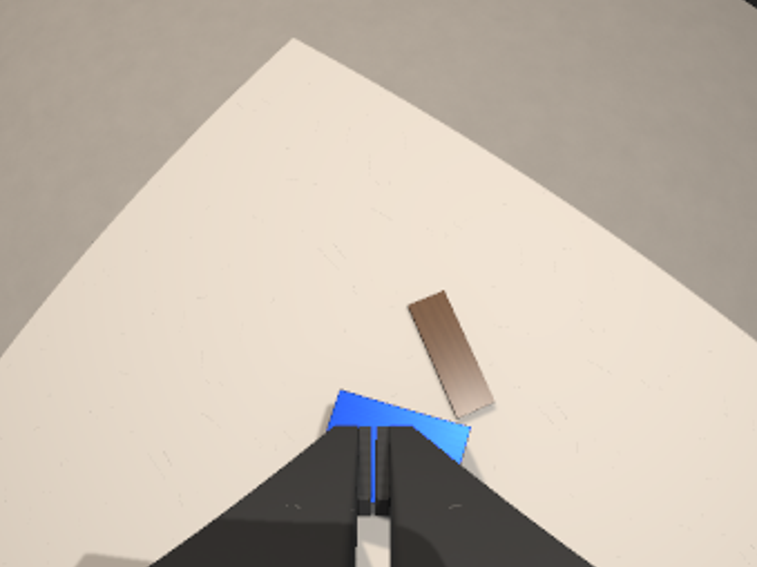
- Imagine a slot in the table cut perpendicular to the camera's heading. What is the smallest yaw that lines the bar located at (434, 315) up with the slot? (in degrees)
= 68
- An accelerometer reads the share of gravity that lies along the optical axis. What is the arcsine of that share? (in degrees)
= 71
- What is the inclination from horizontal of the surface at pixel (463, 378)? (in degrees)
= 0
